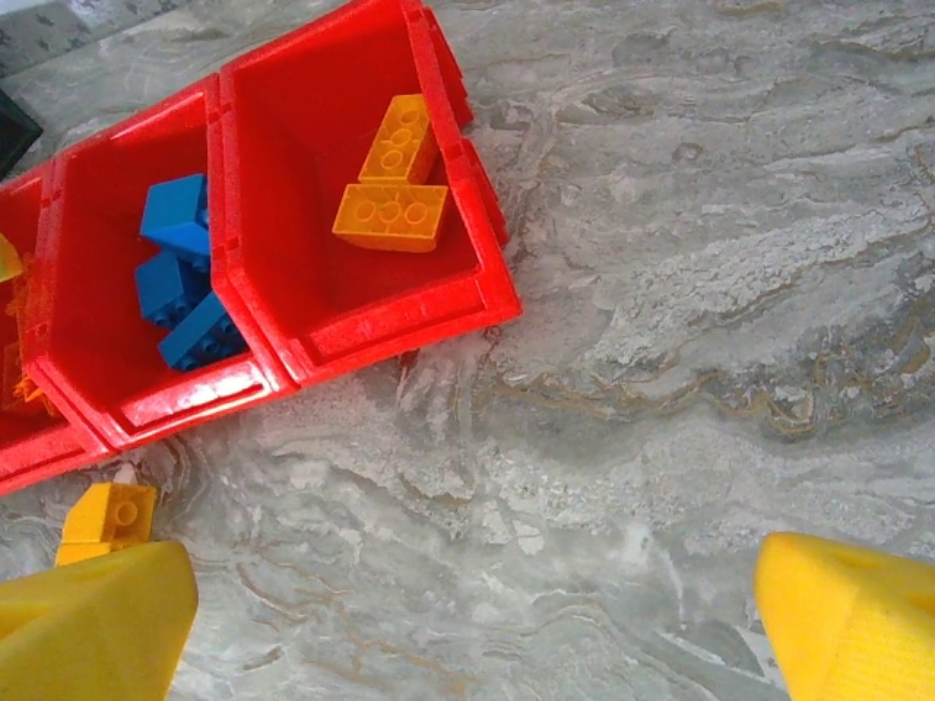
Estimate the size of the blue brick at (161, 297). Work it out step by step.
Actual size: about 4.1 cm
Edges: (147, 319), (184, 262)
Size in the image = sqrt((184 - 147)^2 + (319 - 262)^2) = 68 px
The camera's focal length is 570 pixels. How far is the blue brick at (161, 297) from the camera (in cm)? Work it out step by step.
Distance from the camera = focal length * actual size / size in the image = 570 * 4.1 / 68 = 34.4 cm
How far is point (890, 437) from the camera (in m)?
0.223
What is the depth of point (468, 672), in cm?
24.9
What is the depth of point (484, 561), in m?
0.262
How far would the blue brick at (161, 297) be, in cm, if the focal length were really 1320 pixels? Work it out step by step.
Distance from the camera = focal length * actual size / size in the image = 1320 * 4.1 / 68 = 79.6 cm
